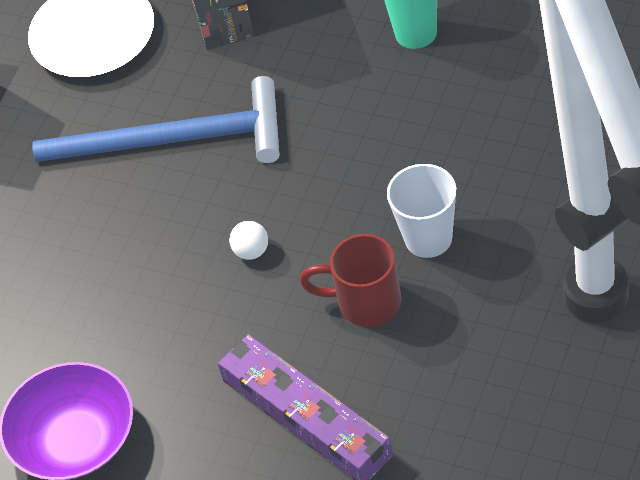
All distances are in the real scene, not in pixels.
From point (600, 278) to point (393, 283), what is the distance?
0.218 meters

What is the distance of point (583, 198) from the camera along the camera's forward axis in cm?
200.4

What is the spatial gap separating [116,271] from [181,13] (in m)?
0.388

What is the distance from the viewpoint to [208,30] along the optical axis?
242.7 centimetres

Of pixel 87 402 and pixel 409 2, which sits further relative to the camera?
pixel 409 2

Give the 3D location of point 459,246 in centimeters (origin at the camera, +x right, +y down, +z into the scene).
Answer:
(15.3, 0.7, 223.3)

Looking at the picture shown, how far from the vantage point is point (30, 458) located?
83.76 inches

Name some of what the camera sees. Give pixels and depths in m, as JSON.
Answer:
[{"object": "mug", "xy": [360, 280], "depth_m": 2.218}, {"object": "bowl", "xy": [66, 421], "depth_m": 2.160}]

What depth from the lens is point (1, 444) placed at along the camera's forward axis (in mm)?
2112

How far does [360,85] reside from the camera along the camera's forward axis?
2.388m

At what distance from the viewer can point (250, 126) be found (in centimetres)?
235.0

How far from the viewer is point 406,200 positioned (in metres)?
2.223

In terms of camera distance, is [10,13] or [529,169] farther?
[10,13]

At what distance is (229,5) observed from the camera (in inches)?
94.63

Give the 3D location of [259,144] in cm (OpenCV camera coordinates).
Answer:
(-6.9, -10.9, 232.4)

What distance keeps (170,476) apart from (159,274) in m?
0.260

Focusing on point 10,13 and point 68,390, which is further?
point 10,13

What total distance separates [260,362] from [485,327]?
244 millimetres
